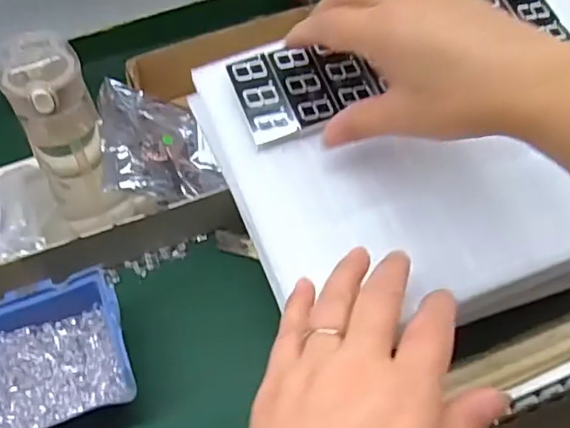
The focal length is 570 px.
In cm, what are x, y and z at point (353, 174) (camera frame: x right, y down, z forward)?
(4.2, -2.4, 35.2)

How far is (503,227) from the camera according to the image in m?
0.33

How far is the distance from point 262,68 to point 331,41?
71mm

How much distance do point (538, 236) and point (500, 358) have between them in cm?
8.6

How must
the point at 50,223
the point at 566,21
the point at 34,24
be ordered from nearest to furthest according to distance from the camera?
the point at 566,21, the point at 50,223, the point at 34,24

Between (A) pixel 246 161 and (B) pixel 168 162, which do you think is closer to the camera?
(A) pixel 246 161

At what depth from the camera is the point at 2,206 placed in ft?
1.99

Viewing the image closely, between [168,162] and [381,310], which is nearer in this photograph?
[381,310]

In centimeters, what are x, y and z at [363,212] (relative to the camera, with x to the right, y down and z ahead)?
(4.7, -0.1, 34.2)

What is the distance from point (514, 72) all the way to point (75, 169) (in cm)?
43.6

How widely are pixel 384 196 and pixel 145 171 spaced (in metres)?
0.25

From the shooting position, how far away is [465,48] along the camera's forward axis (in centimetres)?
26.3

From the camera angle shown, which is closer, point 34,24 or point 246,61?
point 246,61

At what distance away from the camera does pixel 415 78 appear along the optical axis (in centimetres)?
28.0

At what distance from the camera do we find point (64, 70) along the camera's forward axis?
48.3 centimetres

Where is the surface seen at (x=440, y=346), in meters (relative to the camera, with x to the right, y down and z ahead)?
(0.066, 0.056, 0.243)

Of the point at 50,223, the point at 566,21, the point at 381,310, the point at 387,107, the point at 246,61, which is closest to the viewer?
the point at 381,310

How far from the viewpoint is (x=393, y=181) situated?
35.2 centimetres

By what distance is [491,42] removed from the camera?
0.26 meters

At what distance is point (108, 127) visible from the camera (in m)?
0.52

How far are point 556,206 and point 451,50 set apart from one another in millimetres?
129

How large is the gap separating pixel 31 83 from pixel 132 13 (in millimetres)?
1893

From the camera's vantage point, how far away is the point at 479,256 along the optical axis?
33.0 centimetres
